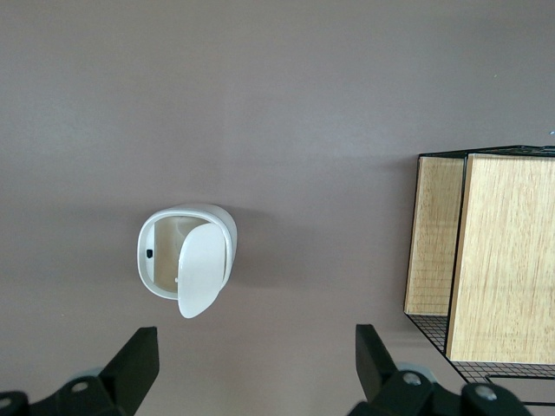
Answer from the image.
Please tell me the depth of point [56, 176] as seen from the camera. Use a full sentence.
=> The estimated depth of point [56, 176] from the camera is 59.2 centimetres.
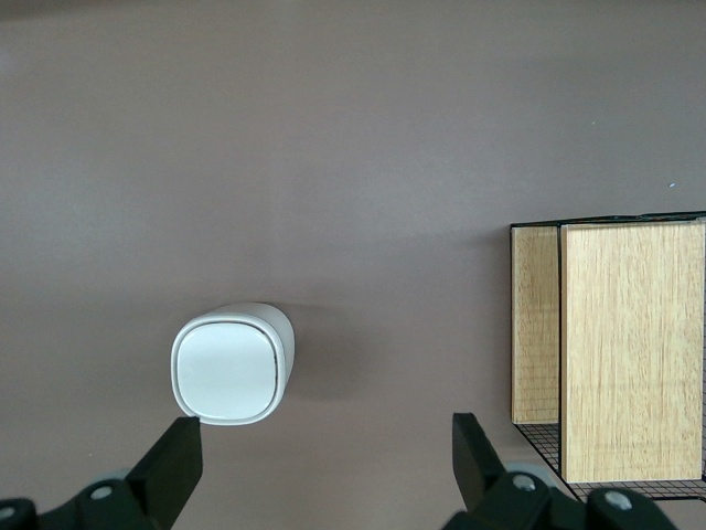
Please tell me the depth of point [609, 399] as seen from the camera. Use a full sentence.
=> The estimated depth of point [609, 399] from the camera is 46.6 centimetres.
